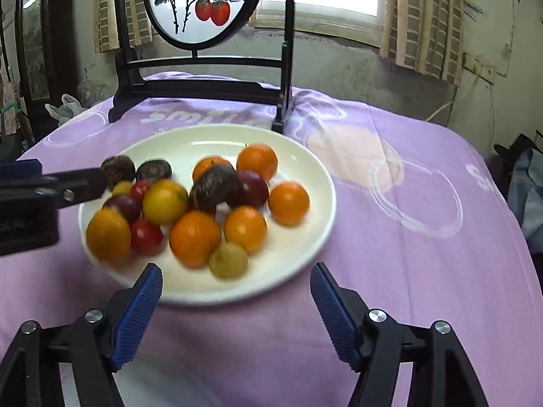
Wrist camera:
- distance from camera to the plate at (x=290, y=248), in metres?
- Roughly 0.201 metres.
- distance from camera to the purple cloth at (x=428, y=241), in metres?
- Roughly 0.205 metres.
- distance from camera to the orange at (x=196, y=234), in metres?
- Roughly 0.177 metres.
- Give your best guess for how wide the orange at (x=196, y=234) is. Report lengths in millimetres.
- I'd say 35 millimetres.
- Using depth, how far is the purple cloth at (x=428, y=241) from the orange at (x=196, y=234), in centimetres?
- It's about 23.7 centimetres.
